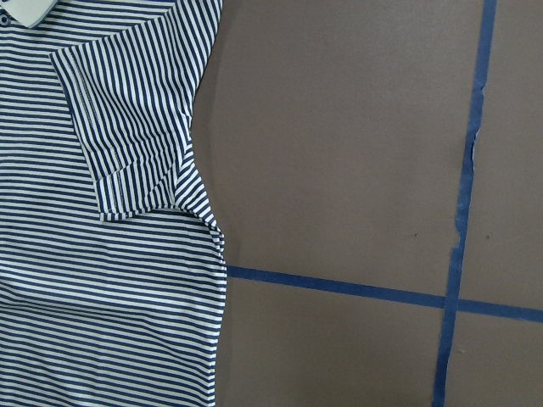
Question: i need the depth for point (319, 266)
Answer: Approximately 33.2 centimeters.

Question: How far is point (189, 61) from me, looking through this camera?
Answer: Approximately 34.5 centimeters.

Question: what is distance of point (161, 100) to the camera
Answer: Approximately 34.1 centimeters.

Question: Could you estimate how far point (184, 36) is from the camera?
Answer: Approximately 34.8 centimeters.

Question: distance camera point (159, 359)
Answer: Approximately 34.4 centimeters.

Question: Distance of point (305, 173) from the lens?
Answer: Approximately 33.5 centimeters.

